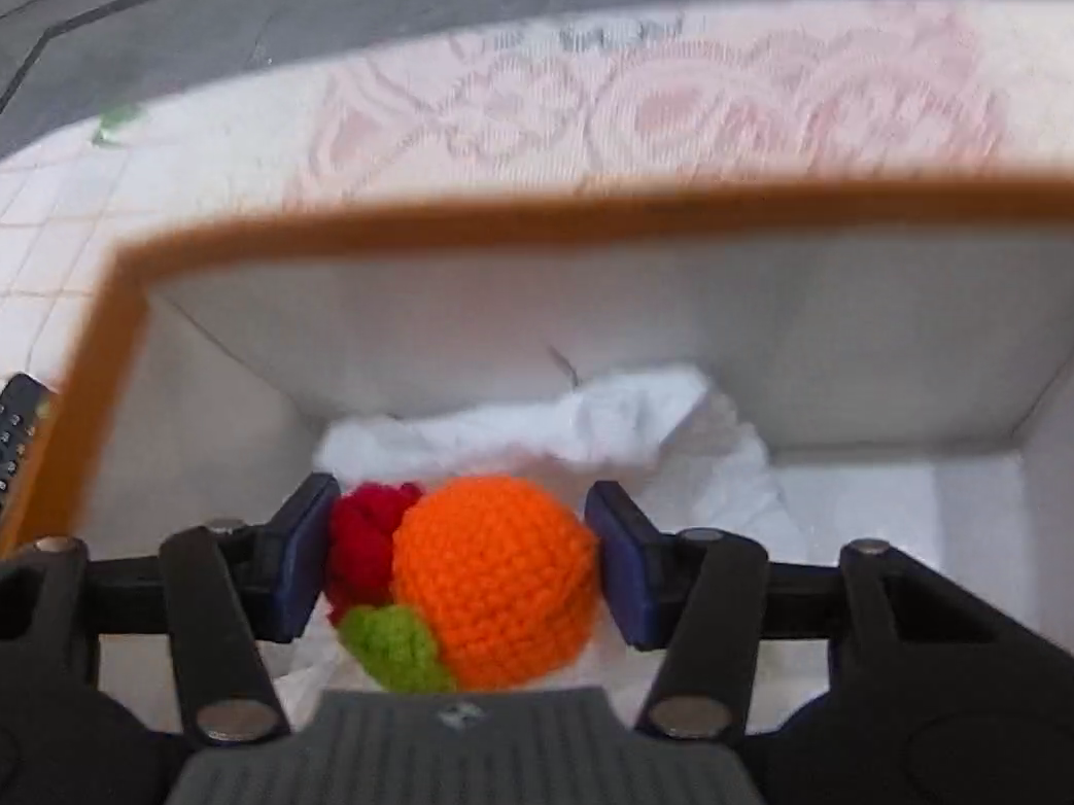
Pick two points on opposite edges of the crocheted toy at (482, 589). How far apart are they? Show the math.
Actual size ≈ 2.6 cm
Edges: (430, 628), (577, 519)
Size in the image = √((577 − 430)² + (628 − 519)²) = 183 px
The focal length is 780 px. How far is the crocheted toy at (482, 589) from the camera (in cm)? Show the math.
Depth = focal length × actual size ÷ size in the image = 780 × 2.6 ÷ 183 = 11.1 cm
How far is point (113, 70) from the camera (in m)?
1.285
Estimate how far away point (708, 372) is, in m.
0.152
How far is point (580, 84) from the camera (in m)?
0.285
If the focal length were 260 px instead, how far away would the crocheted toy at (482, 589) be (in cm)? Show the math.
Depth = focal length × actual size ÷ size in the image = 260 × 2.6 ÷ 183 = 3.7 cm
